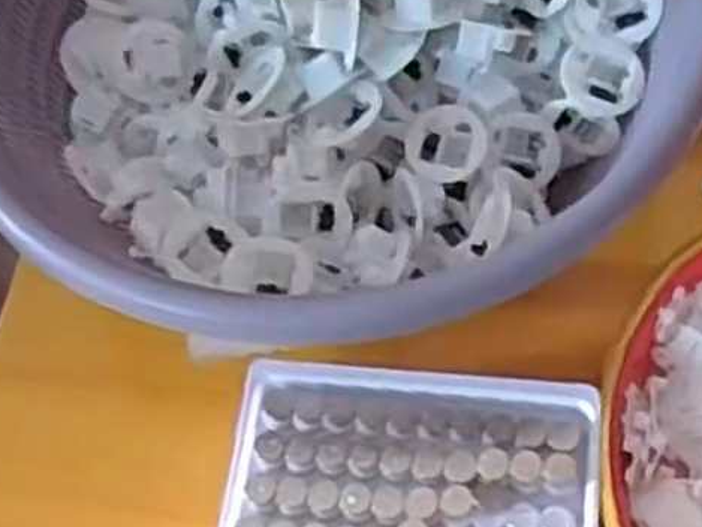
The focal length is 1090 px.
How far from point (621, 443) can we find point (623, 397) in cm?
1.8

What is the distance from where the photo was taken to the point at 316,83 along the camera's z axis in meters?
0.42

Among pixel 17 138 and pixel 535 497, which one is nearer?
pixel 535 497

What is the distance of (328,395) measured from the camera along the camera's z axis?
1.332ft

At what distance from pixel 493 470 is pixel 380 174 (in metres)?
0.13

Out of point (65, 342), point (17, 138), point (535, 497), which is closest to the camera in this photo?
point (535, 497)

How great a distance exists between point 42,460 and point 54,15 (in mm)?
191

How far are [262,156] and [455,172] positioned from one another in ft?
0.25

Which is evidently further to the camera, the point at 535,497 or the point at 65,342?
the point at 65,342

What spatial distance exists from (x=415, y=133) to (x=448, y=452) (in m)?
0.13

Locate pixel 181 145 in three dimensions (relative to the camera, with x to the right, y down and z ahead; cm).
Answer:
(-6.7, -4.7, 44.0)

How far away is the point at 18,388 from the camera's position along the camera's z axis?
0.47 metres

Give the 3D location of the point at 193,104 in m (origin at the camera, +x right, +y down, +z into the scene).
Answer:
(-0.063, -0.065, 0.448)

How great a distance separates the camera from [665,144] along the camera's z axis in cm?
35.8

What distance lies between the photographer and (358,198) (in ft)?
1.45

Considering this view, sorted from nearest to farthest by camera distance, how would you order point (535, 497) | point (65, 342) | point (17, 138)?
point (535, 497)
point (17, 138)
point (65, 342)

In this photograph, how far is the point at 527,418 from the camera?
39.4 centimetres

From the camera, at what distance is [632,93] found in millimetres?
418

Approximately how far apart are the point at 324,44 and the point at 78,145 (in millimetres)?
115

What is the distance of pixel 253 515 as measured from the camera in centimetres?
39.0

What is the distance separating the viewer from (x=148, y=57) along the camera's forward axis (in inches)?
17.56

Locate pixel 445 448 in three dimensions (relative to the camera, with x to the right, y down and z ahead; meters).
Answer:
(0.034, 0.066, 0.396)
